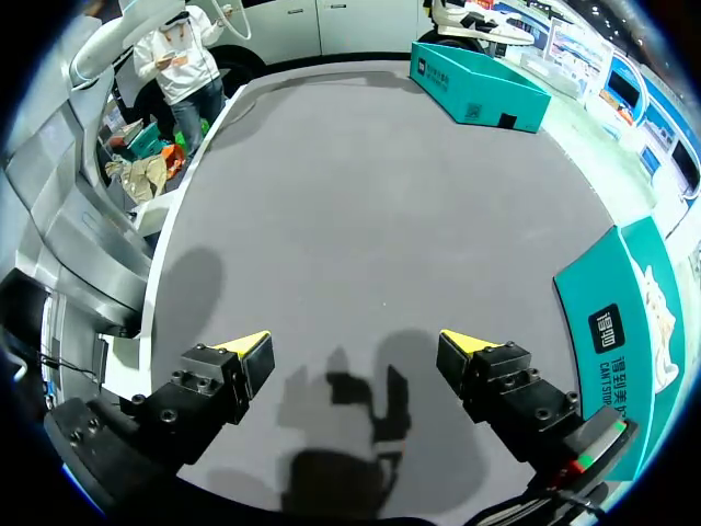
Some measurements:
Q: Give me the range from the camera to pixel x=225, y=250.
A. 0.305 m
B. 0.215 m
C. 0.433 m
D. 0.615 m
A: A
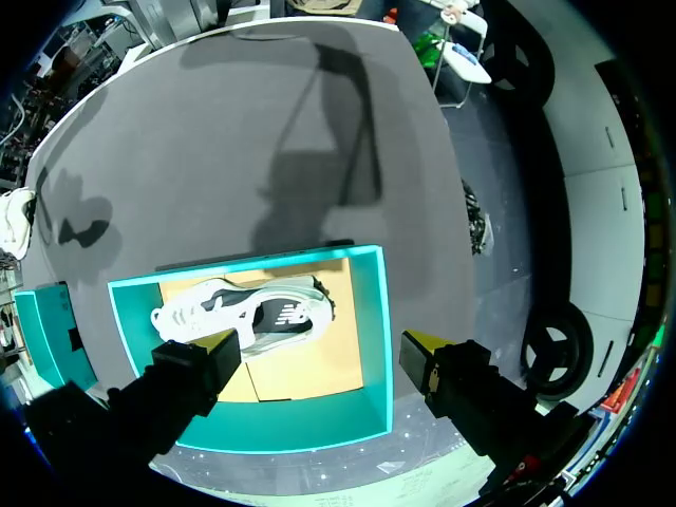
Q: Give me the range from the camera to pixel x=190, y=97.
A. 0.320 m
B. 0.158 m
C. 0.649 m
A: A
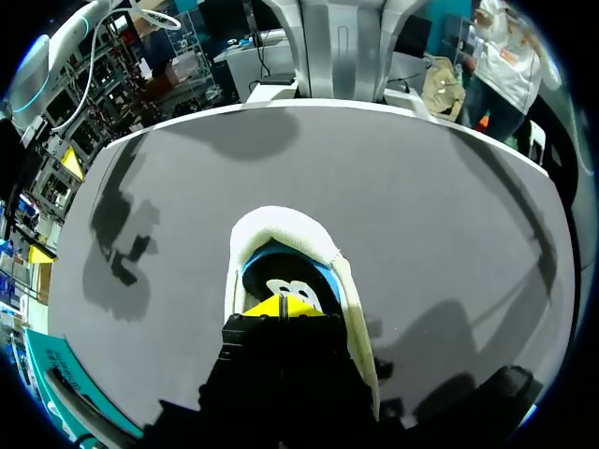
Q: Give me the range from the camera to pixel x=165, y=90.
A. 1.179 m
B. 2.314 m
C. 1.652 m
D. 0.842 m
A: B
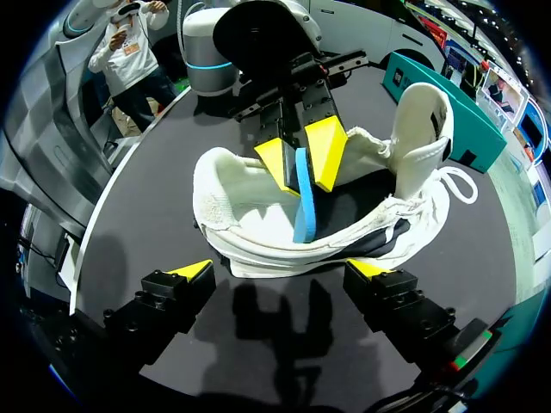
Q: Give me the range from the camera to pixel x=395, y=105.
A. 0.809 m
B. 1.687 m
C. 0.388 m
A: C
